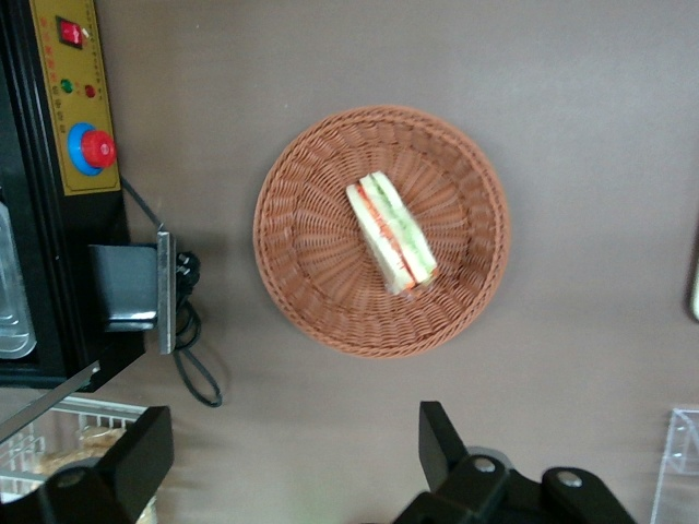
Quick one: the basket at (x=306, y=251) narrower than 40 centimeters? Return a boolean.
True
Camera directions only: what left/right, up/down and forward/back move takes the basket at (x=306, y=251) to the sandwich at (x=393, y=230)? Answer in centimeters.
Right by 10 centimeters, up by 2 centimeters, back by 10 centimeters.
